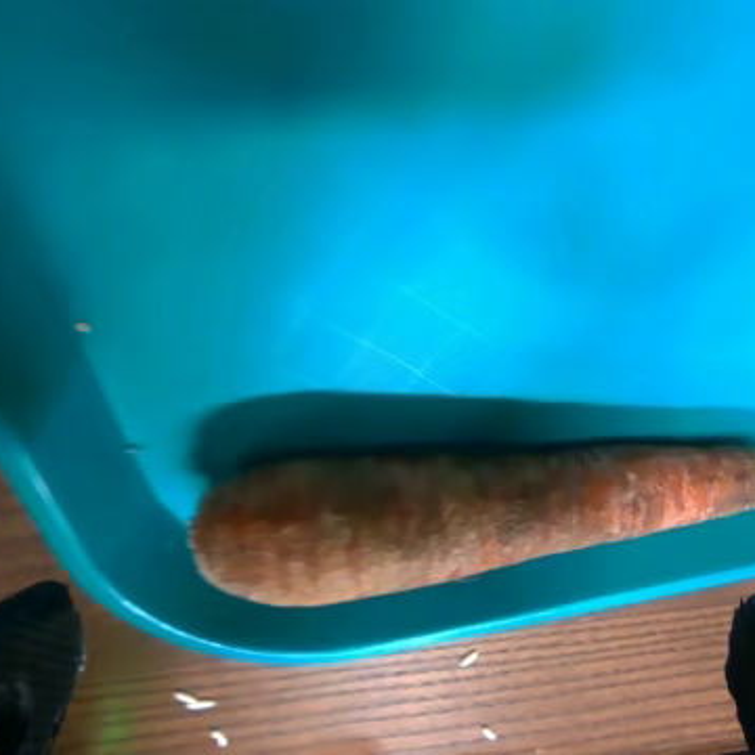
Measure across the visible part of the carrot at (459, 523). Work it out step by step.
True size ≈ 11.2 cm
Opposite edges: (189, 535), (748, 511)
Size in the image = sqrt((748 - 189)^2 + (535 - 511)^2) = 560 px
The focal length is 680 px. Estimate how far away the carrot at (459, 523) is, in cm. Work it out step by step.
Distance from the camera = focal length * true size / size in the image = 680 * 11.2 / 560 = 13.6 cm
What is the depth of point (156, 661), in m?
0.171
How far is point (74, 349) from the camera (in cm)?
11.6
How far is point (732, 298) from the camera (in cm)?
12.9
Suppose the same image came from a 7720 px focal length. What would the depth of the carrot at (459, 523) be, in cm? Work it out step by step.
Distance from the camera = focal length * true size / size in the image = 7720 * 11.2 / 560 = 154.4 cm
